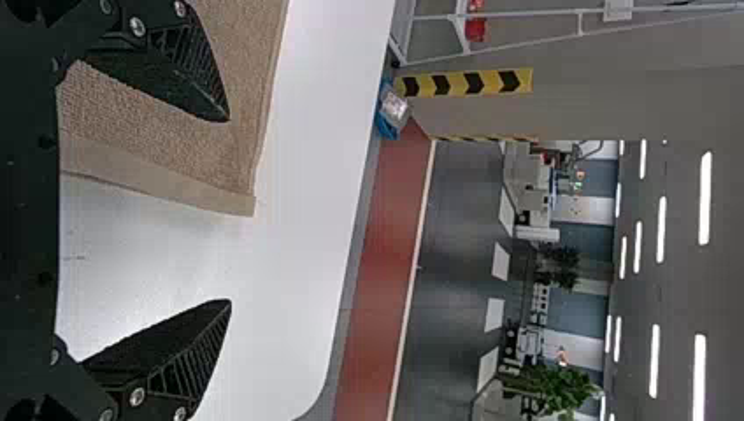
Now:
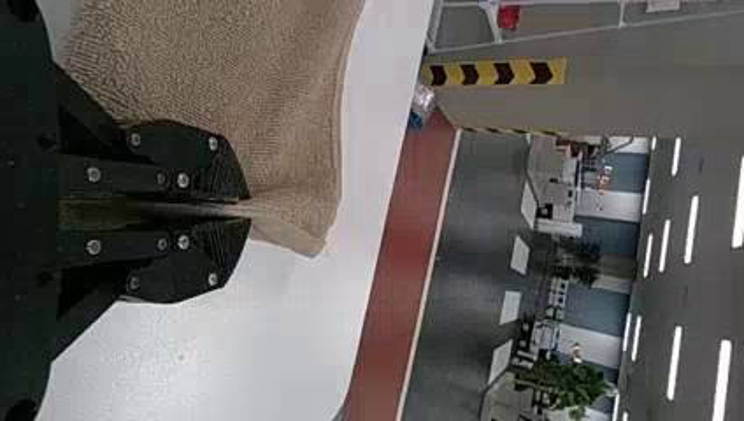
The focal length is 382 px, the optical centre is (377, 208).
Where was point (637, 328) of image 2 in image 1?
[618, 330]
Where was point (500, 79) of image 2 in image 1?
[471, 89]
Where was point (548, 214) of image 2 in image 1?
[526, 221]
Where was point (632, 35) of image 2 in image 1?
[592, 43]
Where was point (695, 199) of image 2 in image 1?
[663, 200]
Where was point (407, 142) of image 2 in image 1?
[383, 152]
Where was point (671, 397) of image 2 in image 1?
[654, 395]
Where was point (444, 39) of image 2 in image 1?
[415, 52]
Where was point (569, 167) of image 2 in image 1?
[543, 174]
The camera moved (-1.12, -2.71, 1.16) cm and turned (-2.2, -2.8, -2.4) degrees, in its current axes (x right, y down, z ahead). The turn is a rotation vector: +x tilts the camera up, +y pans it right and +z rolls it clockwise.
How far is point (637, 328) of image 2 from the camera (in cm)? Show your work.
In image 1: (618, 330)
Lens distortion: small
Corrected for the turn = (618, 330) rotated by (2.2, 2.8, 2.4) degrees = (637, 328)
Disparity in x = 637 - 637 = 0 px, too small to triangulate
Depth ≈ 1029.6 cm
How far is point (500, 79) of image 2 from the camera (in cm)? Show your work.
In image 1: (471, 89)
Lens distortion: small
Corrected for the turn = (471, 89) rotated by (2.2, 2.8, 2.4) degrees = (498, 76)
Disparity in y = 76 - 79 = -3 px, too small to triangulate
Depth ≈ 204.4 cm
